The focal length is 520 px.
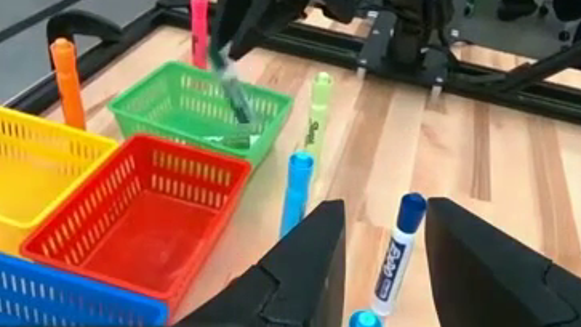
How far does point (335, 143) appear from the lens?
592 millimetres

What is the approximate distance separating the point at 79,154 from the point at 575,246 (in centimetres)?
48.0

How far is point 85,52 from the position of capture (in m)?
0.67

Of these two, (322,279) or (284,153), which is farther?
(284,153)

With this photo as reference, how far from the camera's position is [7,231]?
0.39 metres

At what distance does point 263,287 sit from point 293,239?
0.02 meters

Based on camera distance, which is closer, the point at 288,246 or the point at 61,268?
the point at 288,246

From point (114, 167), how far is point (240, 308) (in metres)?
0.41

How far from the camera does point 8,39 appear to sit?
2.37m

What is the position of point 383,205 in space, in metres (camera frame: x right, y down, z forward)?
(0.094, 0.042, 0.516)

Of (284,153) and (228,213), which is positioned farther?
(284,153)

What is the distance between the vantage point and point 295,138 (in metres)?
0.59

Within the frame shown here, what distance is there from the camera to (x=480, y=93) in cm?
69.6

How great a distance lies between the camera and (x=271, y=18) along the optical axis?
0.47 meters

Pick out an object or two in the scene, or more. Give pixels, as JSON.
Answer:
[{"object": "marker", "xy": [234, 104]}]

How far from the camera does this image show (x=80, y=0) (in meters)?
2.74

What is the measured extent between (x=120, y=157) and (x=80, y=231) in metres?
0.07

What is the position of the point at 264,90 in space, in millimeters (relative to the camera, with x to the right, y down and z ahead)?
(-26, -78, 554)
